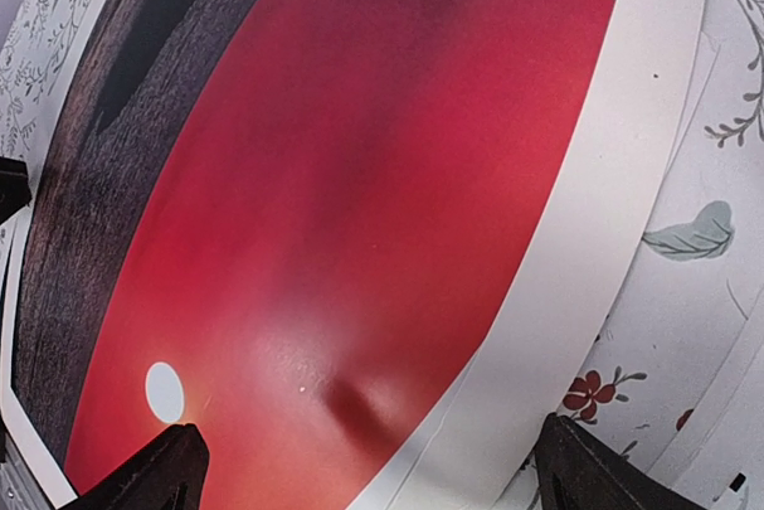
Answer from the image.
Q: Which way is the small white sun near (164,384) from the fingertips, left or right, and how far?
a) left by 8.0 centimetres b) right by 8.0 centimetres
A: a
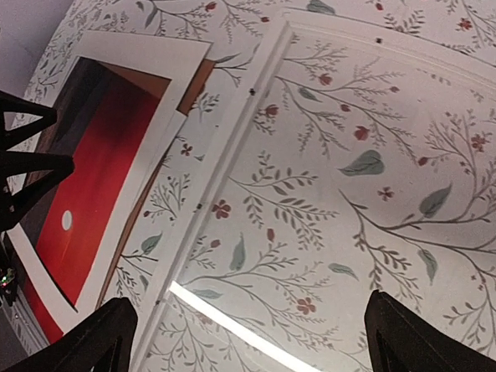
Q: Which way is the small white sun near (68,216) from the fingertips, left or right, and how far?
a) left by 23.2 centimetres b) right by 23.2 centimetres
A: a
